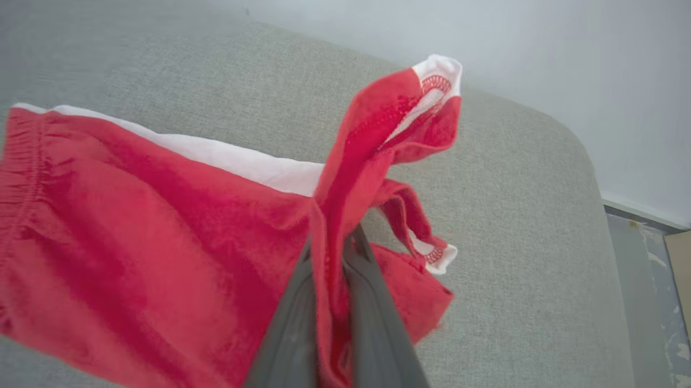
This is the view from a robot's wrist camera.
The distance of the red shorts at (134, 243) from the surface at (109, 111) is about 12.0 cm.
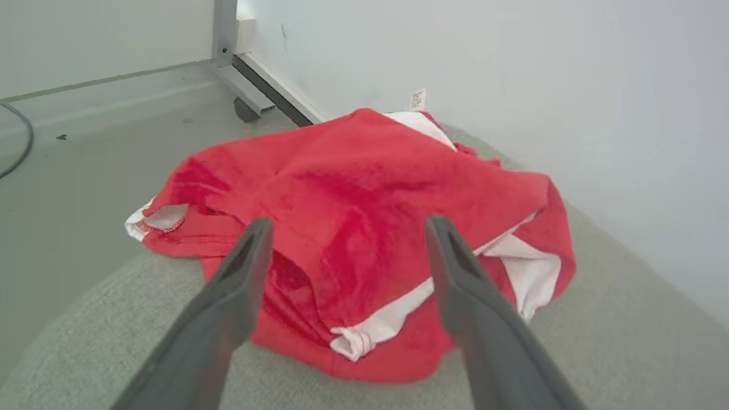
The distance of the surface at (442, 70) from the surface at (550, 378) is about 66.7 cm.
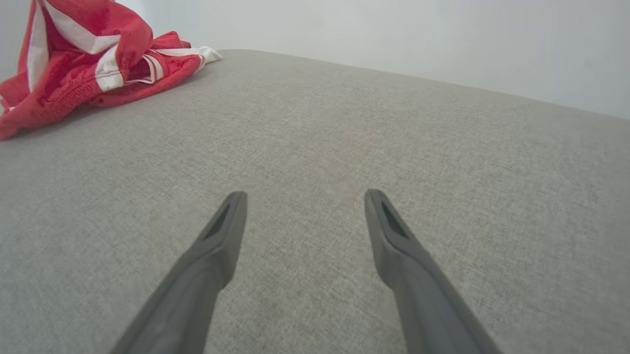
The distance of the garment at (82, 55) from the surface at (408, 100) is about 38.1 cm.
